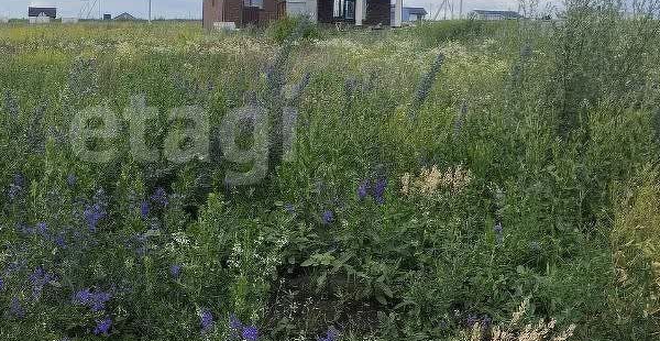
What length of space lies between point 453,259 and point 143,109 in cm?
211

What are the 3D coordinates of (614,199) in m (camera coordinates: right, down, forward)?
(1.28, 0.12, 4.00)

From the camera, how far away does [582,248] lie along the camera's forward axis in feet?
12.1

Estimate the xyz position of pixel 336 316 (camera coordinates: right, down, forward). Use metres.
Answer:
(0.01, 0.57, 3.28)

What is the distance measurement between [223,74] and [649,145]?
4.09 metres

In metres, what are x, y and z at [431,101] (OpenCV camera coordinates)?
(0.72, -0.51, 6.04)

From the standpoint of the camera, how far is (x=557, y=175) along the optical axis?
13.6 ft

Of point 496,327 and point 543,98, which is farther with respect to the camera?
point 543,98

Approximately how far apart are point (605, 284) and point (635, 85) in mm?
2044

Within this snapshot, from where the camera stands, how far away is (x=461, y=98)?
601cm

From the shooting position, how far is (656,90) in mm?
5145

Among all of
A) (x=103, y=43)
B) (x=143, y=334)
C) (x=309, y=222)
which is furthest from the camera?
(x=103, y=43)

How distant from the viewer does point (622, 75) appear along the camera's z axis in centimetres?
511

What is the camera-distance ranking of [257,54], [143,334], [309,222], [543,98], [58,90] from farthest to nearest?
1. [257,54]
2. [58,90]
3. [543,98]
4. [309,222]
5. [143,334]

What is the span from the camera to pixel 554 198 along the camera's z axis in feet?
13.5

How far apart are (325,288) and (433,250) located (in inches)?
19.6

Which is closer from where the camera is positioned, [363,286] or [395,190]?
[363,286]

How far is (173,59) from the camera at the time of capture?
28.8 feet

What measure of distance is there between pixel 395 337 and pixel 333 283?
478 mm

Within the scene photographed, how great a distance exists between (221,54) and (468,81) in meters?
4.09

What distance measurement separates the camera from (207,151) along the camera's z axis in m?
4.36

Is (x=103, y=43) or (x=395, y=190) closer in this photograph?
(x=395, y=190)

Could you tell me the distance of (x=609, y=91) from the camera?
16.6 ft
